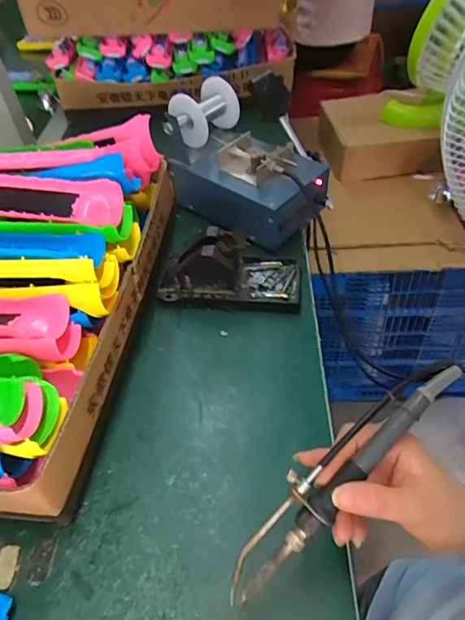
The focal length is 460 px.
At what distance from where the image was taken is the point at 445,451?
3.659 feet

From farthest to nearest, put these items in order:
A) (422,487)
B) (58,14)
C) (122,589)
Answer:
1. (58,14)
2. (122,589)
3. (422,487)

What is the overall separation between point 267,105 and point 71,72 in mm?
409

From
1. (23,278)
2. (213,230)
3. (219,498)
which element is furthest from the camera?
(213,230)

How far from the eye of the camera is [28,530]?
368 mm

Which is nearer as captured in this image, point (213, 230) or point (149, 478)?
point (149, 478)

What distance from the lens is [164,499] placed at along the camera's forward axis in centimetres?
37.9

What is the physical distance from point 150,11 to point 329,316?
2.177 ft

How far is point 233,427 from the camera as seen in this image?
0.416m

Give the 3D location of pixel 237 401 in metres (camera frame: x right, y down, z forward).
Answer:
(0.005, 0.086, 0.431)

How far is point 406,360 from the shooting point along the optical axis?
1106 millimetres

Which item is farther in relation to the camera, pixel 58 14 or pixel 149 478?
pixel 58 14

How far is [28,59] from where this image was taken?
1.110 meters

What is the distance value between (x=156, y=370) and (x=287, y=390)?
13.5 centimetres

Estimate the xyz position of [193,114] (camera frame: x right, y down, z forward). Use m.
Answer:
(-0.048, -0.242, 0.564)

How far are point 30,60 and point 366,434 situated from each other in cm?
120.1

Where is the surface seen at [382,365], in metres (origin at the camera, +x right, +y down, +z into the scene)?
(0.370, 0.138, 1.127)

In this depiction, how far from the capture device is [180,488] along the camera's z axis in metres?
0.383

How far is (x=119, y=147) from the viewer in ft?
1.673

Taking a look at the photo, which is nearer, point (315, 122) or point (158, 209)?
point (158, 209)

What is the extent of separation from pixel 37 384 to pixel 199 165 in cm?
35.0

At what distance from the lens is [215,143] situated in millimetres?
583

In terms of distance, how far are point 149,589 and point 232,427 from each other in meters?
0.141
